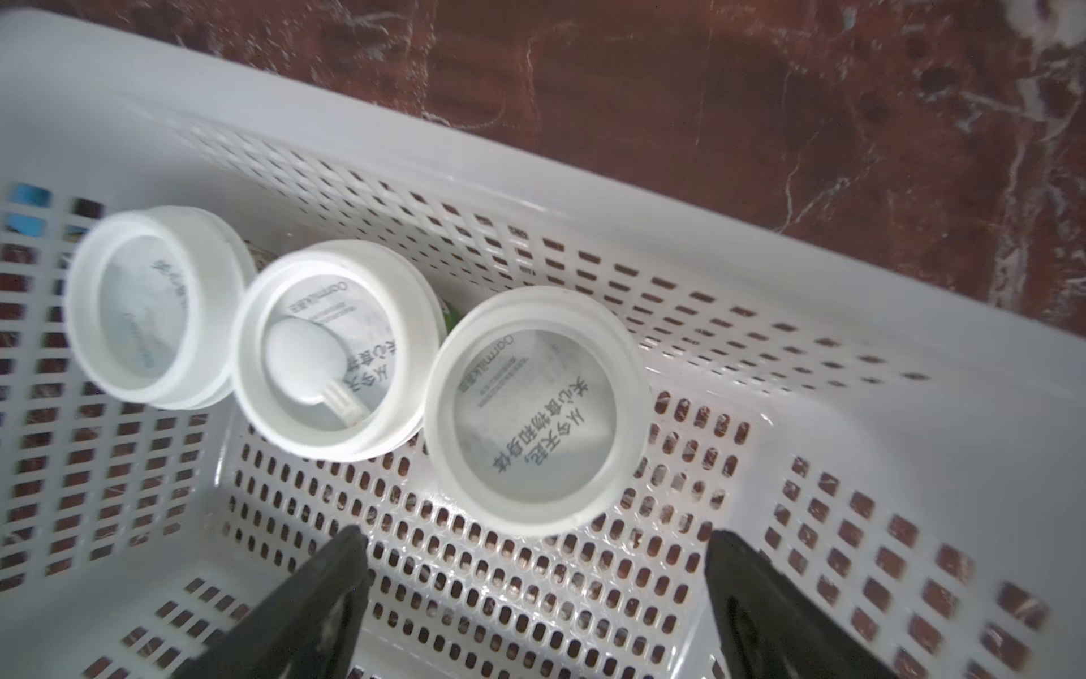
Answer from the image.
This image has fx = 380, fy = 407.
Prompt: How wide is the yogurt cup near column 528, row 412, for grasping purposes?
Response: 6.7 cm.

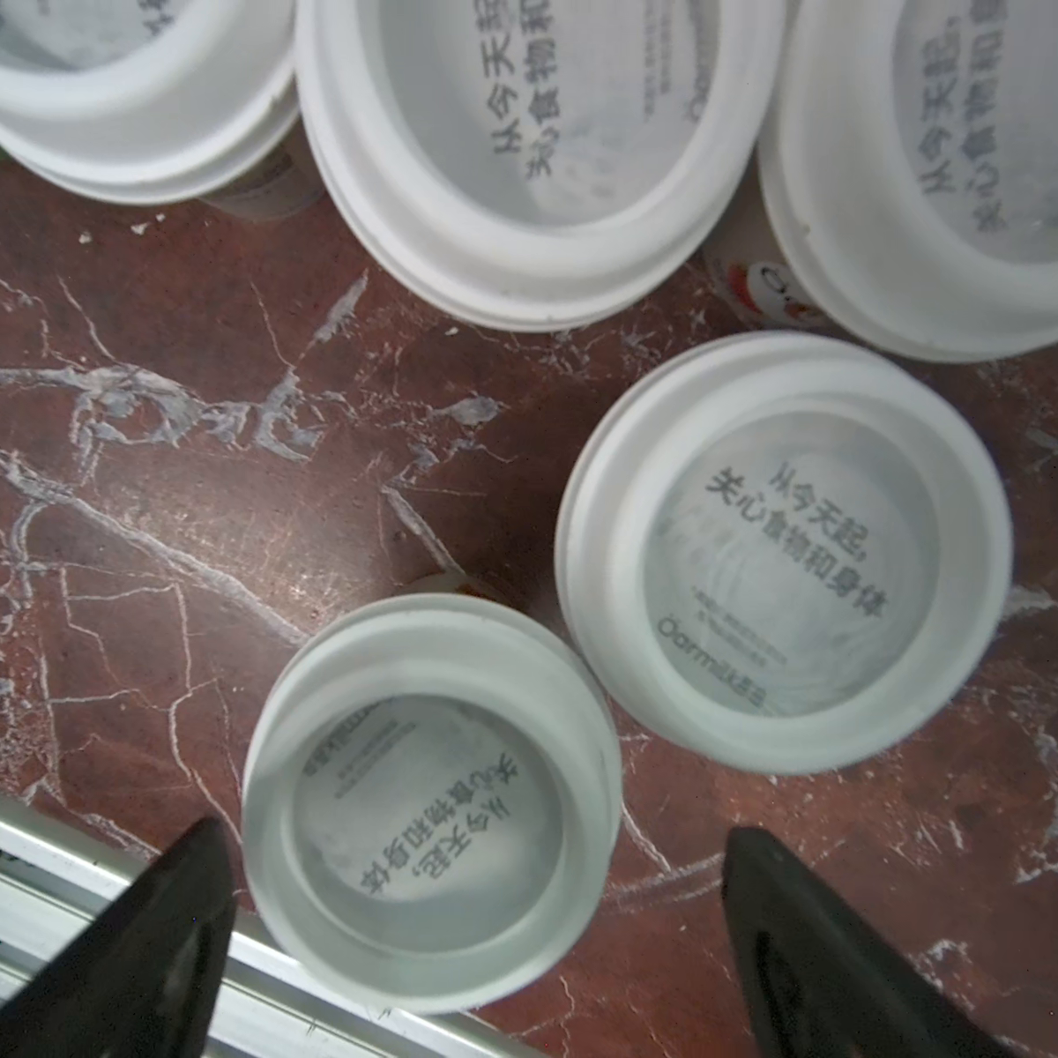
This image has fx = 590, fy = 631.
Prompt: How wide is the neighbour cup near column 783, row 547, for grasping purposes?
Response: 7.1 cm.

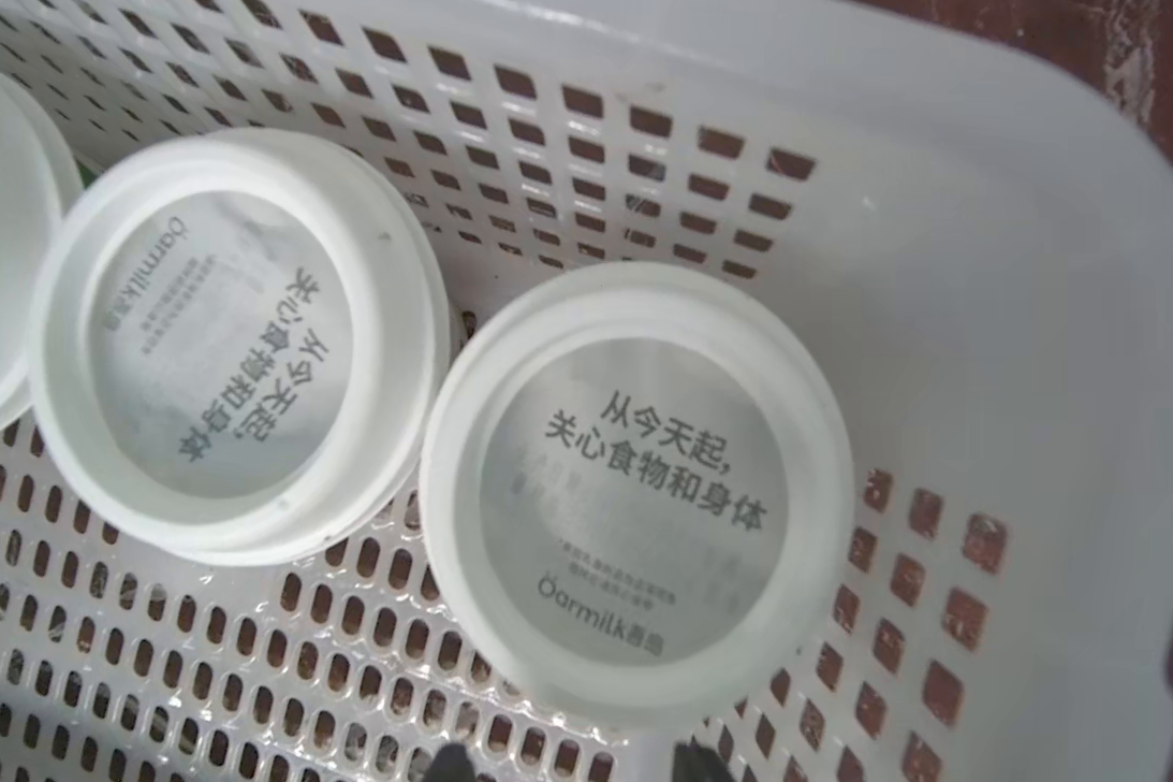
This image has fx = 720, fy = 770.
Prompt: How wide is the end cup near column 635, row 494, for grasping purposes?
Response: 6.8 cm.

